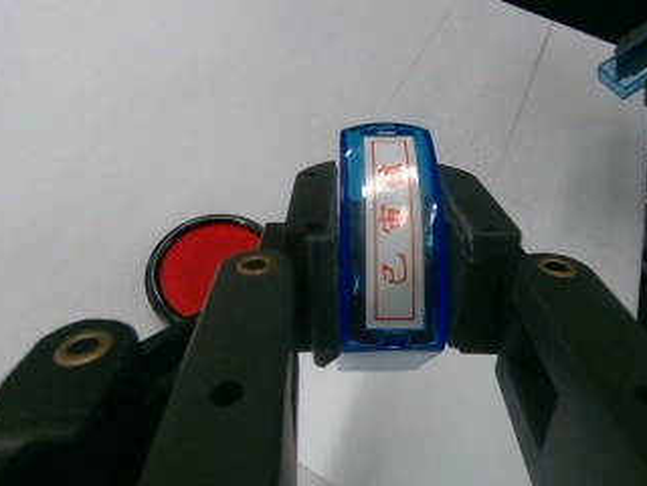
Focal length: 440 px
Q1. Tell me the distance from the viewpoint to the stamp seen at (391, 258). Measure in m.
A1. 0.095 metres.

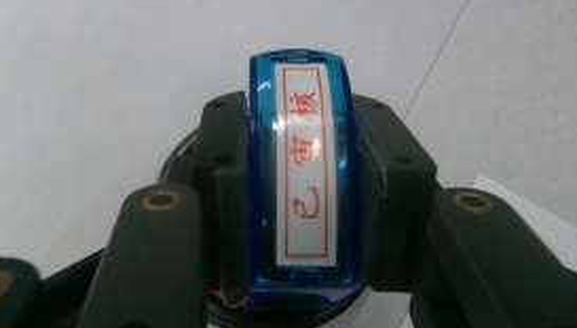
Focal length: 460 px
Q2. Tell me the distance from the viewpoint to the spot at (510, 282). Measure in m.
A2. 0.063 metres.

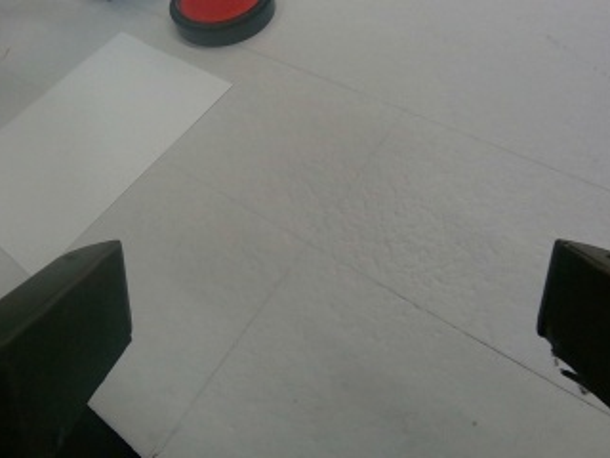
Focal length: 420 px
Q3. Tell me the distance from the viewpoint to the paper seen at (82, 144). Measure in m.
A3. 0.234 metres.

